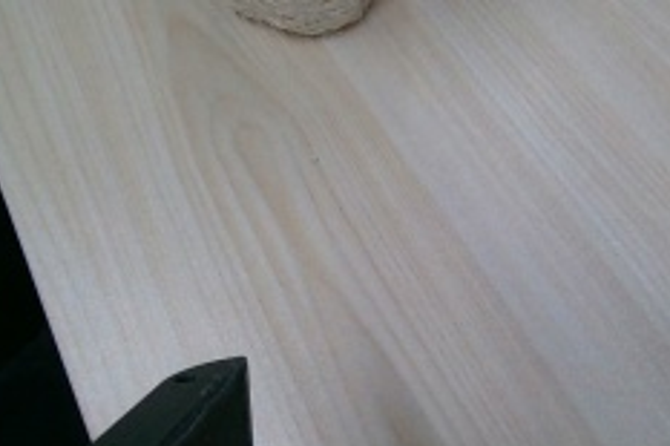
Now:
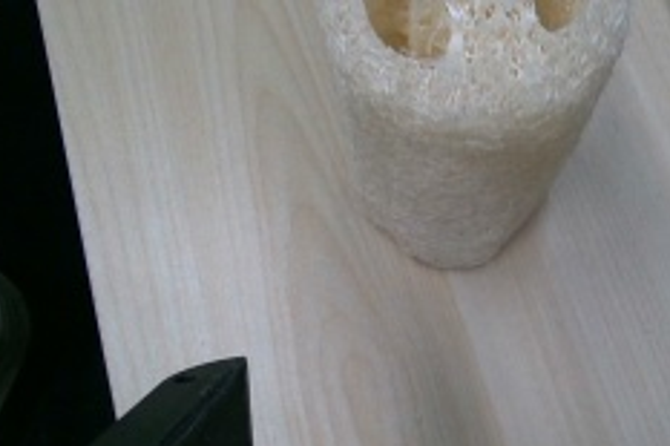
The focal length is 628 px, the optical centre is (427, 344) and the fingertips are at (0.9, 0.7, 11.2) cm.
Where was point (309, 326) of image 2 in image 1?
[197, 114]
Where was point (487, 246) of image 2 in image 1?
[353, 2]
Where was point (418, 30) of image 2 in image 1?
out of view
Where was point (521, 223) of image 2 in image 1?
out of view
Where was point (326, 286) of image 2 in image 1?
[210, 78]
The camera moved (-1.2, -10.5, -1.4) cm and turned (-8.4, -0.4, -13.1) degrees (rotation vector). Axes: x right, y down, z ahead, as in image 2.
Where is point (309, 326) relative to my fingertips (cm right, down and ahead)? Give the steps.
Match in image 1: (197, 114)
Lens distortion: small
Without the rotation = (197, 114) rotated by (8.4, 0.4, 13.1) degrees = (258, -46)
Shift in y = -46 - 326 = -372 px
Pixels from centre = -46 - 344 = -390 px
Depth = (focal length * move down - pixels from centre * move ahead) / shift = (628 * (-10.5) - (-390) * (-1.4)) / (-372) = (-6594 - 546) / (-372) = -7140 / (-372) = 19.2 cm
Right of the camera = (x - centre x) * depth / focal length = (309 - 427) * 19.2 / 628 = -3.6 cm
Down from the camera = (y - centre y) * depth / focal length = (326 - 344) * 19.2 / 628 = -0.6 cm
From the fingertips = (right, down, depth) - fingertips = (-3.6, -0.6, 19.2) - (0.9, 0.7, 11.2) = (-4.5, -1.3, 8.0) cm
Between the fingers? no
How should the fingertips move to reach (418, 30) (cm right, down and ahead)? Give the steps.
Match in image 1: out of view, so can't triangulate
Depth by eye ~ 12.0 cm
Right of the camera = (x - centre x) * depth / focal length = (418 - 427) * 12.0 / 628 = -0.2 cm
Down from the camera = (y - centre y) * depth / focal length = (30 - 344) * 12.0 / 628 = -6.0 cm
From the fingertips = (right, down, depth) - fingertips = (-0.2, -6.0, 12.0) - (0.9, 0.7, 11.2) = (-1.1, -6.7, 0.8) cm
Between the fingers? no
